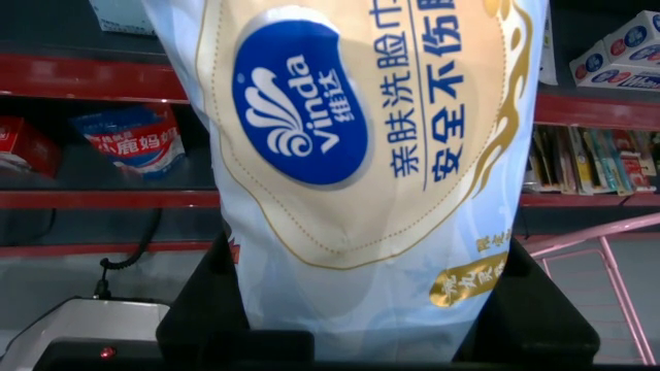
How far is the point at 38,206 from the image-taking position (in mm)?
663

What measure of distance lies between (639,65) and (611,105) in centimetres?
6.2

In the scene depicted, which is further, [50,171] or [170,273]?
[170,273]

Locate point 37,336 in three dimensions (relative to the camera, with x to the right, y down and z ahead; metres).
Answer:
(-0.741, 0.390, 0.848)

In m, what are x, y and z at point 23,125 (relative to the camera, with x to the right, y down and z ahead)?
(-0.507, -0.096, 0.553)

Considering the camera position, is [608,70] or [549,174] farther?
[549,174]

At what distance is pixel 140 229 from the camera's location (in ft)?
3.338

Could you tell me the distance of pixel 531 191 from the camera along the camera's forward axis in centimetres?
83.9

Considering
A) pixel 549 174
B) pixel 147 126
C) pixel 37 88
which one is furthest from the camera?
pixel 549 174

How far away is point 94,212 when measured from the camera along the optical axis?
1004 mm

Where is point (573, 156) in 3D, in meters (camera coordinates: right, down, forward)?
(0.629, -0.070, 0.861)

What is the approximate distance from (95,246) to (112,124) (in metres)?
0.624

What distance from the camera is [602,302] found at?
1.239 meters

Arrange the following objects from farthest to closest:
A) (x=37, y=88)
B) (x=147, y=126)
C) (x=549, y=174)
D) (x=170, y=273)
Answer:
(x=170, y=273) → (x=549, y=174) → (x=147, y=126) → (x=37, y=88)

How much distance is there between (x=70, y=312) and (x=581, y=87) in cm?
116.7

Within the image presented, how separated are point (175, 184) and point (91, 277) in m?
0.579

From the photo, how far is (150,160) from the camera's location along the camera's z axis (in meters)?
0.642

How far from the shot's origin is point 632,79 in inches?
15.64

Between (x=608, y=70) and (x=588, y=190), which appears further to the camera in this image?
(x=588, y=190)

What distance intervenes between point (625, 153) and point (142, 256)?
1.431 meters

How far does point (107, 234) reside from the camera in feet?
3.276

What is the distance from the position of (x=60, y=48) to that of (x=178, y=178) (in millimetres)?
422

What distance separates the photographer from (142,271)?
1.030 metres
